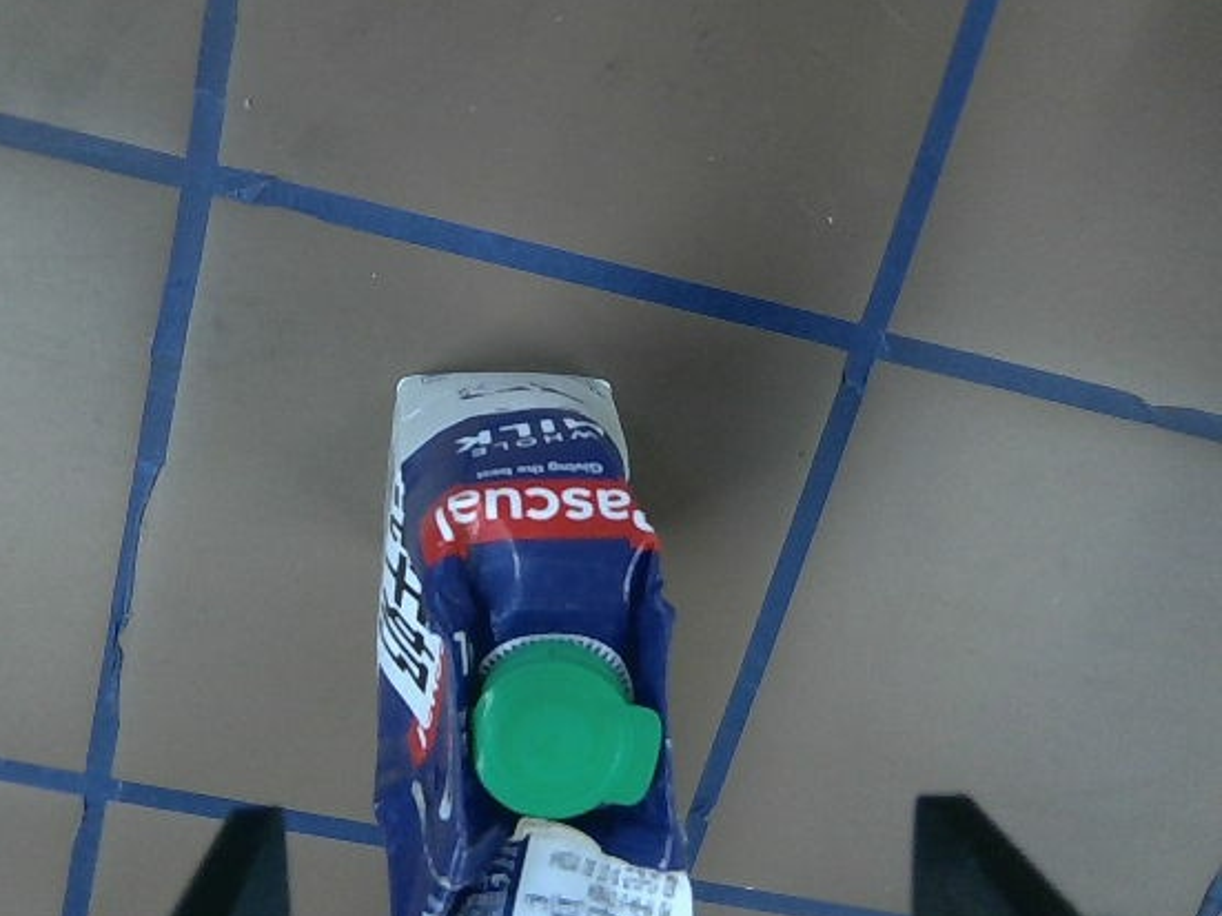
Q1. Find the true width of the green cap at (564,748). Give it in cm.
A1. Around 3.4 centimetres

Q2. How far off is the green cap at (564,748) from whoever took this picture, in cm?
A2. Around 18.7 centimetres

